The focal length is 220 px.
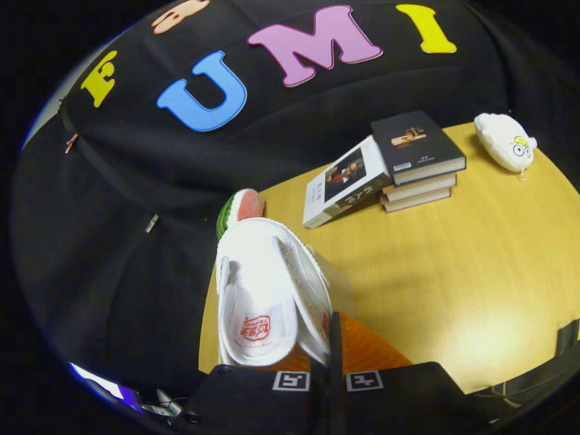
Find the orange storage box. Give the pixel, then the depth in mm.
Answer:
(362, 349), 87 mm

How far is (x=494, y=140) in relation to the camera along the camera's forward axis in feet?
0.98

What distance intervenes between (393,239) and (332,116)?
1.726 feet

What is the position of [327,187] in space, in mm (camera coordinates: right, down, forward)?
(96, -92, 557)

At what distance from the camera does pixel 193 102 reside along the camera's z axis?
0.62 metres

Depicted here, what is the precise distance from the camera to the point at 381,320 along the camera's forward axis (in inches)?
13.39

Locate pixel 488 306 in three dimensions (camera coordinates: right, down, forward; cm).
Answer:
(33.4, 17.5, 22.3)

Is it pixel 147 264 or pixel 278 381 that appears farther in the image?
pixel 147 264

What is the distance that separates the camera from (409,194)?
1.376 ft

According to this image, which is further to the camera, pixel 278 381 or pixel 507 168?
pixel 507 168

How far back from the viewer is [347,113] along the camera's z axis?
655mm

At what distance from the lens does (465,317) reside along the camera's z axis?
243 mm

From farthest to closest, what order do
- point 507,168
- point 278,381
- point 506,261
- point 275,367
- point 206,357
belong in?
point 206,357 → point 507,168 → point 506,261 → point 275,367 → point 278,381

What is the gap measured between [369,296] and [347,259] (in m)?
0.12

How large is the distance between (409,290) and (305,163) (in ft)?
2.12

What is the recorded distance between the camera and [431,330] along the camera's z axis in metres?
0.27

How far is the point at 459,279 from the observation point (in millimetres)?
293

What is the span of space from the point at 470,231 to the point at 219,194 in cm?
94.2

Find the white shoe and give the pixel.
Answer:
[269, 292]
